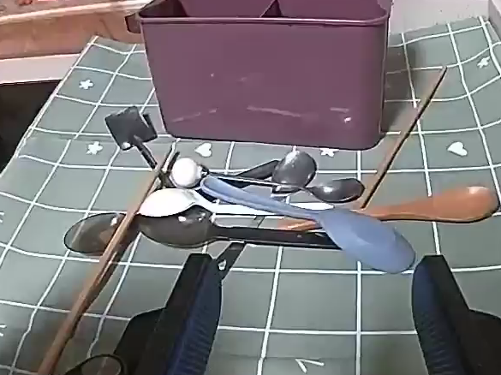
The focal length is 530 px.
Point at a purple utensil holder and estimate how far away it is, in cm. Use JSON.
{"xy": [249, 60], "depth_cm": 37.6}
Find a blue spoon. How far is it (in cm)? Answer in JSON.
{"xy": [359, 234], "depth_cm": 31.4}
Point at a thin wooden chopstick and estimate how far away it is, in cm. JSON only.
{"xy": [92, 288], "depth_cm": 29.6}
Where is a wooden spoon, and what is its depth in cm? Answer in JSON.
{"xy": [463, 203], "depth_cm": 34.2}
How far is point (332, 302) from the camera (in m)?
0.292
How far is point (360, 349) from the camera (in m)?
0.261
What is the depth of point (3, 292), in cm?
29.5
